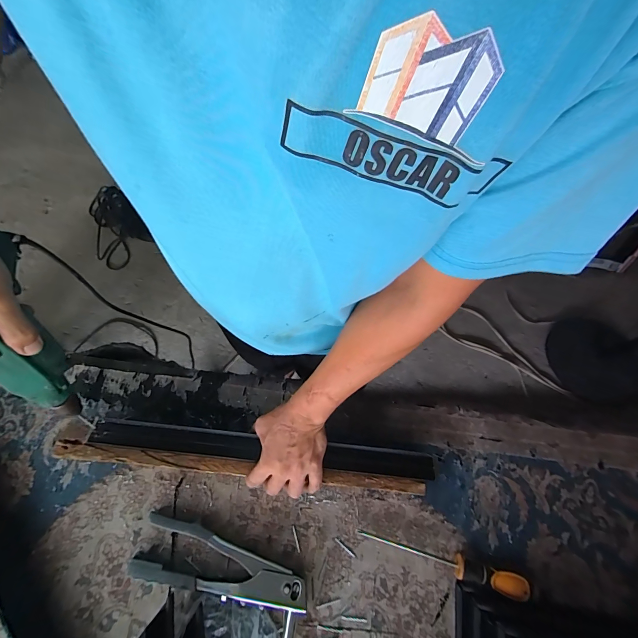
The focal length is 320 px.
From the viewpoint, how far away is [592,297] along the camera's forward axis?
1.486 m

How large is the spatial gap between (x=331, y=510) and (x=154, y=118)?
1.704ft

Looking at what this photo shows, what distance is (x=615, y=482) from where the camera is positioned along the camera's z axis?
507mm

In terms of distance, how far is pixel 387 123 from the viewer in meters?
0.148

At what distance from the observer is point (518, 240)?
0.222m

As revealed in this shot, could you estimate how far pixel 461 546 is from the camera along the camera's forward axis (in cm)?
46.8

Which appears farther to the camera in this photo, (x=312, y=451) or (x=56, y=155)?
(x=56, y=155)

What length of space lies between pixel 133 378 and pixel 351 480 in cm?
40.5

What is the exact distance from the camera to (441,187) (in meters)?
0.170

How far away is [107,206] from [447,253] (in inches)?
71.39

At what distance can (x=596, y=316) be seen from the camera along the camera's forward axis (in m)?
1.490

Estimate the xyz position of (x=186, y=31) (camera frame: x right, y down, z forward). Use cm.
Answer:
(-6.1, -13.3, 14.9)

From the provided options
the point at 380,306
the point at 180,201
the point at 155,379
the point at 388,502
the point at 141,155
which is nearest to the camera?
the point at 141,155

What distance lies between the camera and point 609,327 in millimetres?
1432

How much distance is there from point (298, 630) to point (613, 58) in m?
0.612

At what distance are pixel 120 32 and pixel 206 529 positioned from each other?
1.770ft

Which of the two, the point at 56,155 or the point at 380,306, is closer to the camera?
the point at 380,306

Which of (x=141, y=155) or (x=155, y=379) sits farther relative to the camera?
(x=155, y=379)

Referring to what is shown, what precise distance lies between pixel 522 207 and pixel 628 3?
9.9 cm

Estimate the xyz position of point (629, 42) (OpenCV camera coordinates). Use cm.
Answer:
(10.9, -9.7, 11.2)

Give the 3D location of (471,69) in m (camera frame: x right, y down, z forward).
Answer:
(0.059, -0.097, 0.125)

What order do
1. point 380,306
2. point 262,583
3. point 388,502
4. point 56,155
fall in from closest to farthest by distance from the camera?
point 380,306
point 262,583
point 388,502
point 56,155

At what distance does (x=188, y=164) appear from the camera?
209 millimetres
